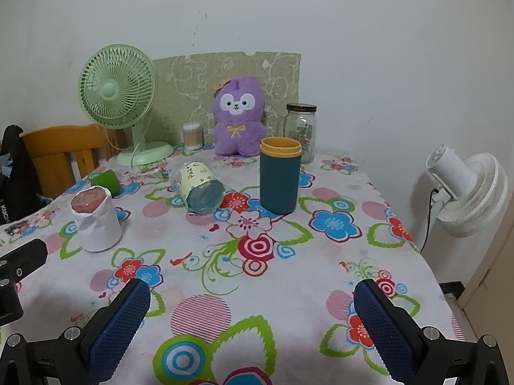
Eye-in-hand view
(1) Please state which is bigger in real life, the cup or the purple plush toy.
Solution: The purple plush toy.
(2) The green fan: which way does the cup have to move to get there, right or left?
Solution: Left.
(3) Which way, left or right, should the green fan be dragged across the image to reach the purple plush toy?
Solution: Right.
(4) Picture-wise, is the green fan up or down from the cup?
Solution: Up.
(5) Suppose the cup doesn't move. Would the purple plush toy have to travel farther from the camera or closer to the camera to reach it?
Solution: Closer.
